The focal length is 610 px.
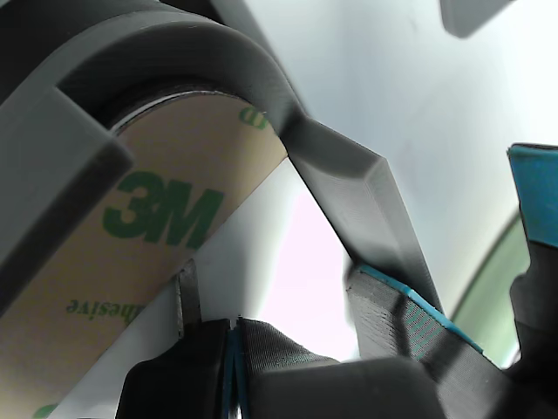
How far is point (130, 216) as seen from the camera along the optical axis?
0.09 m

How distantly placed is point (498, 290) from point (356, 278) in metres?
0.42

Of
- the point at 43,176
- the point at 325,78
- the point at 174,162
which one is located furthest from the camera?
the point at 325,78

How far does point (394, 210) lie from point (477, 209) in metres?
0.35

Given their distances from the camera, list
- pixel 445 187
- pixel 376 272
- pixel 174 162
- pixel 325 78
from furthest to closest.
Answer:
pixel 445 187, pixel 325 78, pixel 376 272, pixel 174 162

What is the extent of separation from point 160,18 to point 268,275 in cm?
6.1

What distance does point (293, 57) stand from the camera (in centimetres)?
24.5

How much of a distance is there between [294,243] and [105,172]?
0.07m

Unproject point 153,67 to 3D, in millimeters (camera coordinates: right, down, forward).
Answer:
(-22, -25, 92)

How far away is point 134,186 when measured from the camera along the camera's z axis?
3.62 inches

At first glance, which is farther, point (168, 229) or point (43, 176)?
point (168, 229)

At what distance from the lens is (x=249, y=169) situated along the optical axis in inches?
4.30

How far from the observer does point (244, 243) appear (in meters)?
0.12

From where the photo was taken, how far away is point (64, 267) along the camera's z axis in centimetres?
8.9

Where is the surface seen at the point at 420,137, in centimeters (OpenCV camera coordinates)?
(7.7, -5.0, 34.3)

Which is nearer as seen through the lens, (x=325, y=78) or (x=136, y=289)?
(x=136, y=289)

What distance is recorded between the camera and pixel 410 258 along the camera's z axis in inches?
5.35

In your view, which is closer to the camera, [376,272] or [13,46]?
[13,46]

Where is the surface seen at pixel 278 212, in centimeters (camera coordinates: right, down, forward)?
(-0.2, -0.2, 12.1)

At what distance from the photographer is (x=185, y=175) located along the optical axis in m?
0.10

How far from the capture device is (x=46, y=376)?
3.81 inches

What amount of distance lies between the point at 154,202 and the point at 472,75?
302mm
